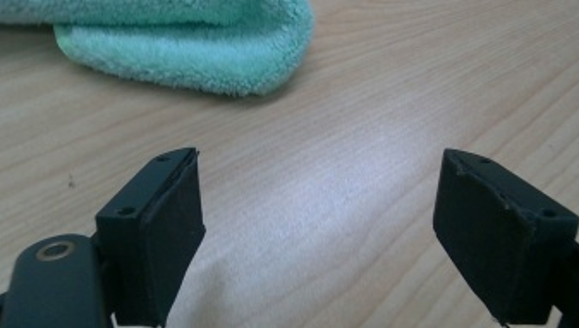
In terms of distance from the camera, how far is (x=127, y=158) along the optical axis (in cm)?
15.6

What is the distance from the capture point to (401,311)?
0.136m

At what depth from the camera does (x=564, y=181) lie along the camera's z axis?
175 millimetres

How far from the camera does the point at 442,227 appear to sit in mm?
105

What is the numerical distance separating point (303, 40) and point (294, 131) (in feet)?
0.139

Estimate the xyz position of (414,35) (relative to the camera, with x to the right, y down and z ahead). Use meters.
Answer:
(0.073, -0.074, 0.216)

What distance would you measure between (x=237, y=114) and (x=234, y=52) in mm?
29

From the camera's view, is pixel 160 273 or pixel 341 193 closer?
pixel 160 273

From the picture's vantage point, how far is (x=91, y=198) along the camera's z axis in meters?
0.146

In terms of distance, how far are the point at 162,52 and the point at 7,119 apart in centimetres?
7.1

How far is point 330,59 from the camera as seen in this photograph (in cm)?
19.9

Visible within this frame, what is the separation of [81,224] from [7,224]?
1.01 inches

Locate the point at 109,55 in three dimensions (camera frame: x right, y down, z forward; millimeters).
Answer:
(-79, -47, 165)

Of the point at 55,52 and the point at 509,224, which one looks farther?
the point at 55,52

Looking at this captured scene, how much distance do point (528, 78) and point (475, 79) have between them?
0.034 metres

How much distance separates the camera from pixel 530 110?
196mm

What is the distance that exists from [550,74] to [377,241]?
155mm

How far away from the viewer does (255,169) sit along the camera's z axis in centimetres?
16.0

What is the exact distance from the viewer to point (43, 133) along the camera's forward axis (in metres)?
0.158

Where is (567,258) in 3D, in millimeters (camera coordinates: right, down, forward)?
(55, 19, 71)

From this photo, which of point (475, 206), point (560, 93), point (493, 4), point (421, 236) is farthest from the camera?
point (493, 4)

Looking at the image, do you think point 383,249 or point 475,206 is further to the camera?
point 383,249

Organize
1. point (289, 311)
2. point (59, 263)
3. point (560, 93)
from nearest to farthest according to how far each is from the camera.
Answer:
point (59, 263) → point (289, 311) → point (560, 93)
